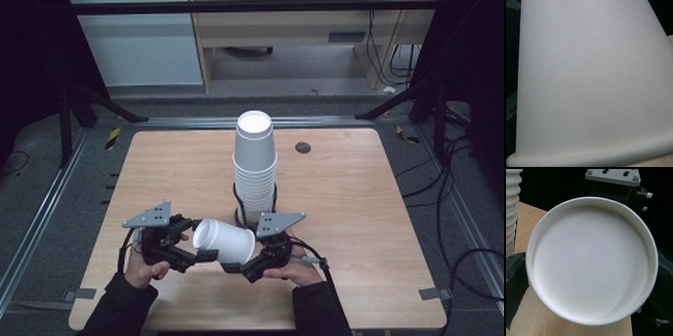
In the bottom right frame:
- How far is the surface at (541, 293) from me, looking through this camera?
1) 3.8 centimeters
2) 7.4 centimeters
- 2)
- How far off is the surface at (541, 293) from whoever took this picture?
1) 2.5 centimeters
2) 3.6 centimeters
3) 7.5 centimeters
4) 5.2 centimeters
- 3)
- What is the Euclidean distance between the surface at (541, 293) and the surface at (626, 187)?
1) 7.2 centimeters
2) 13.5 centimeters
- 2)
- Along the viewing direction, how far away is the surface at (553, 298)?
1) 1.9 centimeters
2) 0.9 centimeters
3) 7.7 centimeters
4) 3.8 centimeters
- 3)
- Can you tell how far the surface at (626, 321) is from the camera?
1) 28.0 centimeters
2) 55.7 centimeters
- 1)
